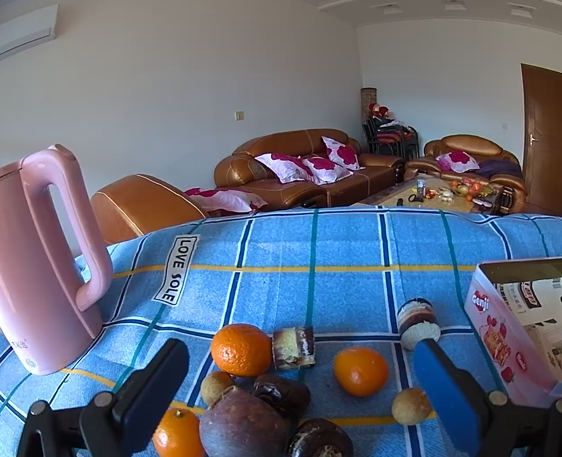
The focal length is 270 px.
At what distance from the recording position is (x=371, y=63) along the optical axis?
12.322 feet

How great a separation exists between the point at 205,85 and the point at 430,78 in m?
3.221

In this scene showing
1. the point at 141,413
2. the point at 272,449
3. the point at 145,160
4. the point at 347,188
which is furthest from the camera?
the point at 347,188

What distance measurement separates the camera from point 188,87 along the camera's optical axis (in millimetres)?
2120

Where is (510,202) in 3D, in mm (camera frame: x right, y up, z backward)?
(2478, 386, -2177)

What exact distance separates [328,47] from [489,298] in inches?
163.25

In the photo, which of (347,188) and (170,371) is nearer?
(170,371)

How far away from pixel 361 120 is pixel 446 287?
4.340 metres

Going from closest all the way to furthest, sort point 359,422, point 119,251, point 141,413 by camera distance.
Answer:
point 141,413 < point 359,422 < point 119,251

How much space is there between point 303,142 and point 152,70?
5.664 ft

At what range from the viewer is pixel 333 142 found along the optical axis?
300.9cm

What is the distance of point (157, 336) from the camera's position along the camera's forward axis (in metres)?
0.230

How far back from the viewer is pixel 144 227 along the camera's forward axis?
2.946 ft

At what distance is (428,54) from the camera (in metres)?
3.085

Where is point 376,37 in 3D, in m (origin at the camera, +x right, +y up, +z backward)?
(1.485, 3.263, -3.507)

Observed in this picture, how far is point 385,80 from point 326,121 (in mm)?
1442

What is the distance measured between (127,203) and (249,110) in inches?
80.13

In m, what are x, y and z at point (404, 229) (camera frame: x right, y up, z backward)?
(0.138, 0.002, -0.284)

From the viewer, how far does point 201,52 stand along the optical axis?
2.109 metres

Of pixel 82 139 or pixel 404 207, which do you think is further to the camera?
pixel 82 139

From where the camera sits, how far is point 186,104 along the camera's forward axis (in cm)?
214.9

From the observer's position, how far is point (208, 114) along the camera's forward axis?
2327 millimetres

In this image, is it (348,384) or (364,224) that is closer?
(348,384)
